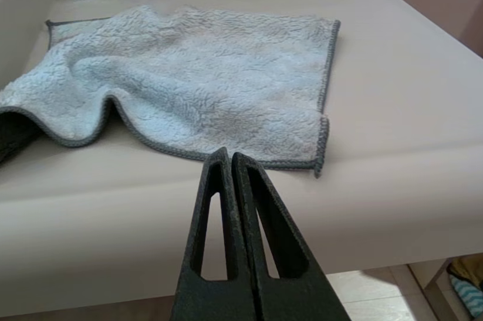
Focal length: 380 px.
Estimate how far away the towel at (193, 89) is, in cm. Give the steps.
Actual span ≈ 21.5 cm
Edges: (4, 87), (325, 92)
Span in the image = √((325 − 4)² + (92 − 87)²) = 321 px
Depth = focal length × actual span ÷ span in the image = 380 × 21.5 ÷ 321 = 25.5 cm
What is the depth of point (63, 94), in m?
0.252
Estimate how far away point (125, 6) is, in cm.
40.8
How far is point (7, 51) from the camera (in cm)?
29.9
